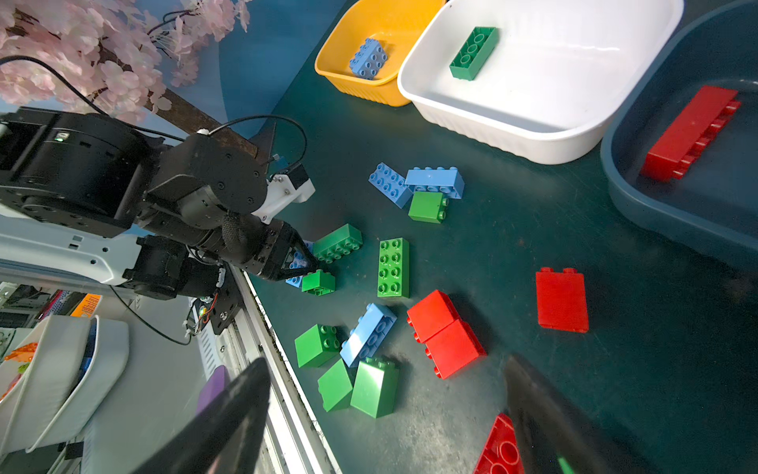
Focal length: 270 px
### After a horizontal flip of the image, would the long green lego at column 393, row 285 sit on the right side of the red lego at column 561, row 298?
yes

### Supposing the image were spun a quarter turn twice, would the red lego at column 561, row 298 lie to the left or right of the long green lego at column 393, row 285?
left

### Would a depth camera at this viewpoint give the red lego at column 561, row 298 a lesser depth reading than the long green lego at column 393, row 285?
yes

